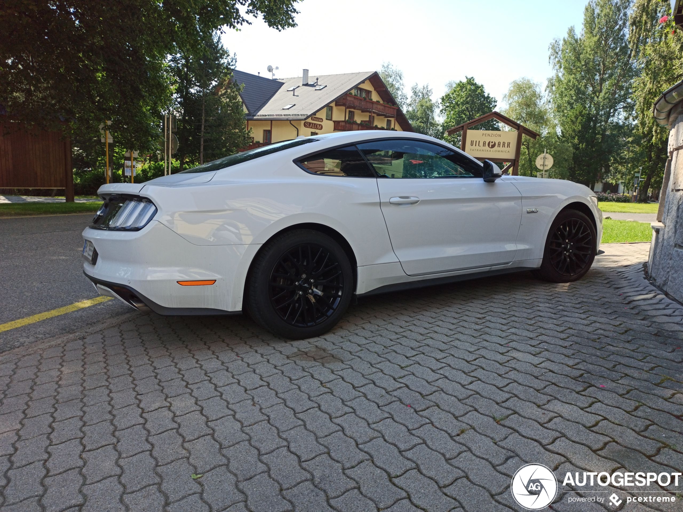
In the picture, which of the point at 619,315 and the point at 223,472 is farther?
the point at 619,315

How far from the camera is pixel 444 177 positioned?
4207 millimetres

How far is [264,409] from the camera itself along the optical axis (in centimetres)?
252

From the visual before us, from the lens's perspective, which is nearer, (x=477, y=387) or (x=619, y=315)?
(x=477, y=387)

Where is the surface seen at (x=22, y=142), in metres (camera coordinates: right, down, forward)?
(-12.40, -4.41, 18.84)

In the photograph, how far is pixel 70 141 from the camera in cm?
1780

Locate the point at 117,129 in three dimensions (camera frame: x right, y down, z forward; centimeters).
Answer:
(-702, -397, 1521)

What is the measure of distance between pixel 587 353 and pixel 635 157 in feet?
173

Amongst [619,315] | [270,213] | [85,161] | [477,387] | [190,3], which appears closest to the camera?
[477,387]

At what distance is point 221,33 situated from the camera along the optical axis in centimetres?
1451

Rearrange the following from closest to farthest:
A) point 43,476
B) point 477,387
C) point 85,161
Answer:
point 43,476 → point 477,387 → point 85,161

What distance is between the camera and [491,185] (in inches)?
173

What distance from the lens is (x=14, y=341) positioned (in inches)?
138

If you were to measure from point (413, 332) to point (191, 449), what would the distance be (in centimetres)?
199

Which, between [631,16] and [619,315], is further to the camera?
[631,16]

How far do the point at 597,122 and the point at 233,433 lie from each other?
5444 centimetres

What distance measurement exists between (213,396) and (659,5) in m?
41.3

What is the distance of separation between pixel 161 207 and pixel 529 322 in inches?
114

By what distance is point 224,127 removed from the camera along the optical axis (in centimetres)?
2916

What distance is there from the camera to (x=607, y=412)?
246cm

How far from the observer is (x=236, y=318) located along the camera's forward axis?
13.4 ft

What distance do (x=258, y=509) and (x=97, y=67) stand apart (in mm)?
13523

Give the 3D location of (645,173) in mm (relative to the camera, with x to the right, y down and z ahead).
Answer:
(30789, -8369, 49156)
